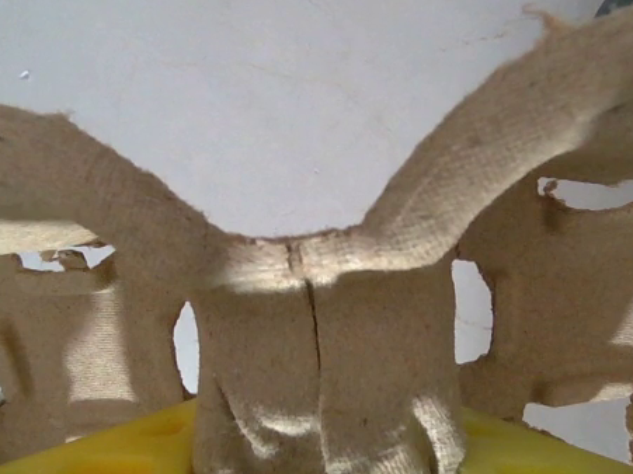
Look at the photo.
The distance from the camera to the spot at (x=281, y=319) is 7.0 cm.
The distance from the camera to the spot at (x=560, y=358) is 10.2 cm.
The distance from the camera to the spot at (x=504, y=470) is 7.0 cm.
The distance from the camera to the spot at (x=89, y=35) is 30.9 cm.
The distance from the camera to the spot at (x=315, y=35) is 30.1 cm.
The distance from the camera to the spot at (x=581, y=293) is 10.0 cm.
The range from the camera to the spot at (x=549, y=473) is 7.1 cm.
